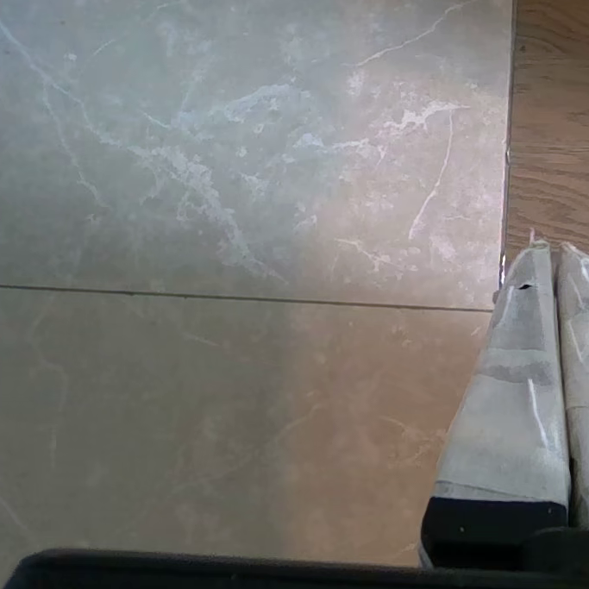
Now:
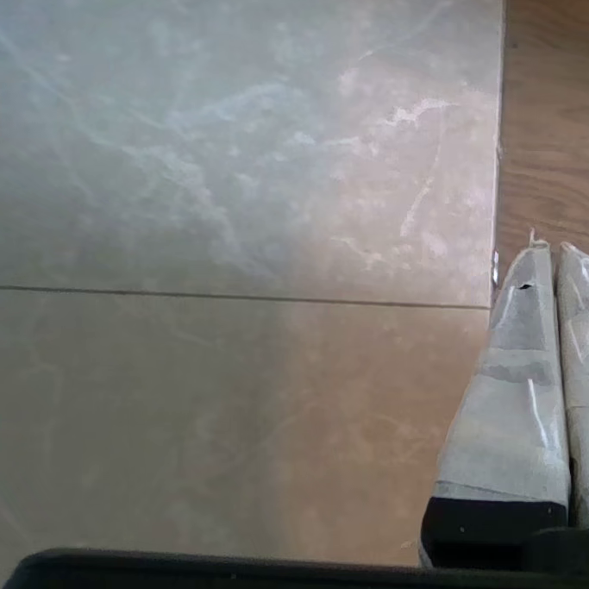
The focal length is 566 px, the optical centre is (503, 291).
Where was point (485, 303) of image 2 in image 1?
[491, 306]
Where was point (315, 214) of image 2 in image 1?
[323, 216]
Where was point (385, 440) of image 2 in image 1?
[391, 442]
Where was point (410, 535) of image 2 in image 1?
[414, 537]
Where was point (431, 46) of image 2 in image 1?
[440, 49]
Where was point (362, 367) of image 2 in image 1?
[369, 369]
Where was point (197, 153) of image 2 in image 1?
[205, 153]
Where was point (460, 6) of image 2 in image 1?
[469, 9]
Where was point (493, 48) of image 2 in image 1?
[502, 51]
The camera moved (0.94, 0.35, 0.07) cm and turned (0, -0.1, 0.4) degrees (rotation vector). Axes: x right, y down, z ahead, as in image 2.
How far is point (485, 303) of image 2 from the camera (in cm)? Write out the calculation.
In image 1: (491, 306)
Lens distortion: small
With the camera's turn undone = (491, 306) rotated by (0, 0.1, -0.4) degrees = (492, 306)
Shift in x = 492 - 485 = 7 px, too small to triangulate
Depth: about 60.6 cm
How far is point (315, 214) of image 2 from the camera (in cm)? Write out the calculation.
In image 1: (323, 216)
Lens distortion: small
With the camera's turn undone = (323, 216) rotated by (0, 0.1, -0.4) degrees = (324, 217)
Shift in x = 324 - 315 = 9 px, too small to triangulate
Depth: about 61.2 cm
